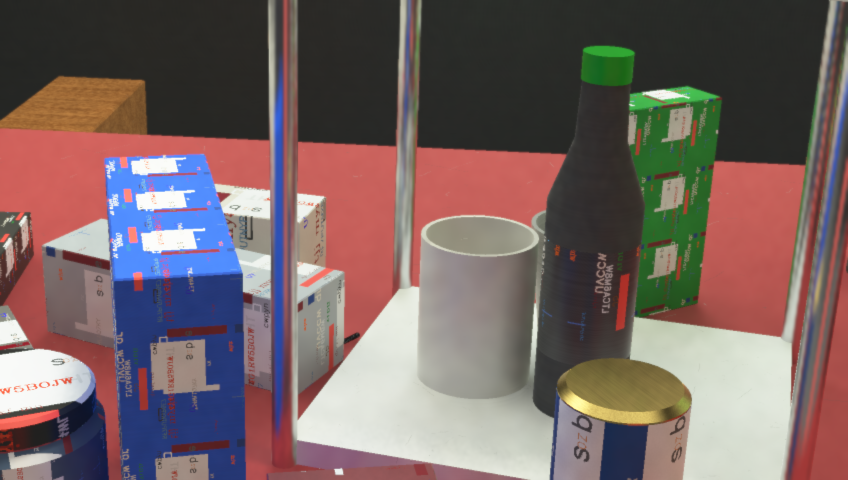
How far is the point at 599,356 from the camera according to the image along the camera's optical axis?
803mm

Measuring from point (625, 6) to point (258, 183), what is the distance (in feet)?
7.589

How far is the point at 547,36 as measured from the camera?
3467 millimetres

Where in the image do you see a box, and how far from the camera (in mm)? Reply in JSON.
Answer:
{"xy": [175, 321], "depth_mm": 555}

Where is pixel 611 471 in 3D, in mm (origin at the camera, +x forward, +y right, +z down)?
(620, 89, 110)

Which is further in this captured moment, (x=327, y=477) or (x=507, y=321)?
(x=507, y=321)

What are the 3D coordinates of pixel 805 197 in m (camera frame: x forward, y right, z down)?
(0.908, 0.266, -0.030)

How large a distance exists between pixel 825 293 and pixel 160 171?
1.142ft

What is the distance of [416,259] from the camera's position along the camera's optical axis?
112.0 cm

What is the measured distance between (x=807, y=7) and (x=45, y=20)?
2024 mm

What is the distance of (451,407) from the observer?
2.734 feet

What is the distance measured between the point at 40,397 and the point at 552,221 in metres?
0.331

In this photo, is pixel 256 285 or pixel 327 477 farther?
pixel 256 285

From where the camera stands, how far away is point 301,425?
0.805 m

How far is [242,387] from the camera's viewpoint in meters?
0.574

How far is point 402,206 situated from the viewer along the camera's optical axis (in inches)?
38.99

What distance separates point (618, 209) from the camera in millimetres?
772

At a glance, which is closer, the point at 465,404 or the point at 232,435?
the point at 232,435
